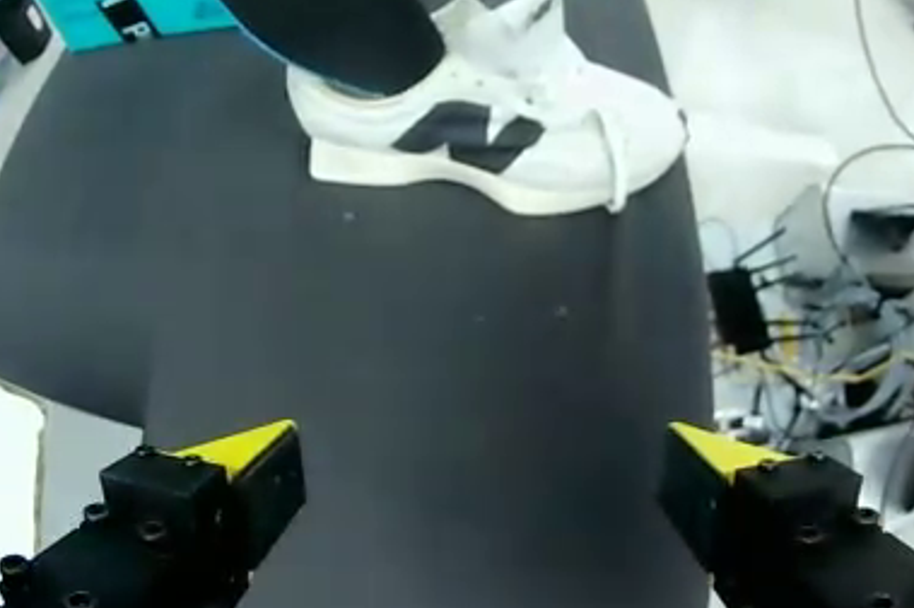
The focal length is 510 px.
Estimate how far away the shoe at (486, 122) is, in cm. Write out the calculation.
Real size ≈ 15.3 cm
Edge pixels: (438, 13), (527, 214)
Apparent size = √((527 - 438)² + (214 - 13)²) = 220 px
Depth = focal length × real size / apparent size = 510 × 15.3 / 220 = 35.5 cm
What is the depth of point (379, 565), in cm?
26.1
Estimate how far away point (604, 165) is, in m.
0.34
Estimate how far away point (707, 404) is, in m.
0.32
